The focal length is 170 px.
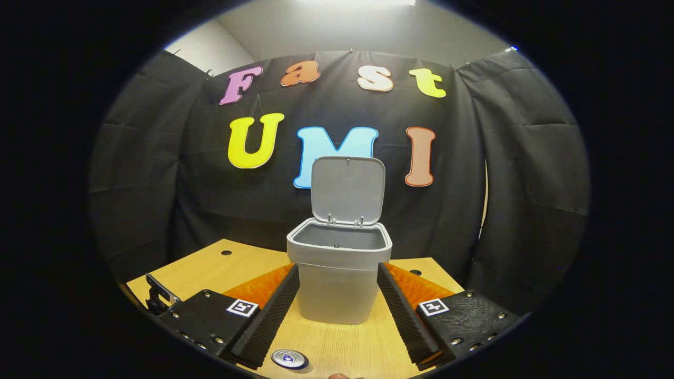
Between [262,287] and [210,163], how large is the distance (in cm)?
89.9

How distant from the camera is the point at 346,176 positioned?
42.8cm

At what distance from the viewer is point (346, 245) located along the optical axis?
46.8cm

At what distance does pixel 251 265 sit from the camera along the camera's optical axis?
0.59 metres

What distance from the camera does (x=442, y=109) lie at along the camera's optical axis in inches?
24.75

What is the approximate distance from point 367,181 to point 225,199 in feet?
2.35

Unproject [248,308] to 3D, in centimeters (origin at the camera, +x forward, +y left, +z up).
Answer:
(5.9, 4.8, -6.9)

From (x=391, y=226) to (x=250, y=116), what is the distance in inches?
36.27

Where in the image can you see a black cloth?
(526, 173)

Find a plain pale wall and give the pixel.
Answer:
(210,50)

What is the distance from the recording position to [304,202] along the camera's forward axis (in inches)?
27.56

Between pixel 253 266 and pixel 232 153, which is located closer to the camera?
pixel 253 266

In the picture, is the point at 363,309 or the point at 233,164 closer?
the point at 363,309

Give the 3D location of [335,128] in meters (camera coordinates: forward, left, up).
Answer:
(0.663, 0.015, 0.316)

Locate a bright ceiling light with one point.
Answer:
(358, 2)

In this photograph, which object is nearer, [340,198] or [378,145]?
[340,198]

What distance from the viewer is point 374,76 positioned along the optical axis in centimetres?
64.2

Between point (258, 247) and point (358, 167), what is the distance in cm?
71.4

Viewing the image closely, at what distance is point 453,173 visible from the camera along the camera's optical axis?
66.5 centimetres

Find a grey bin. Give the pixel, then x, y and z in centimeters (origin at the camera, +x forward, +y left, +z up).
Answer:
[337,284], at (26.4, 0.3, -18.5)

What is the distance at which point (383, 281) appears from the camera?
0.396 ft
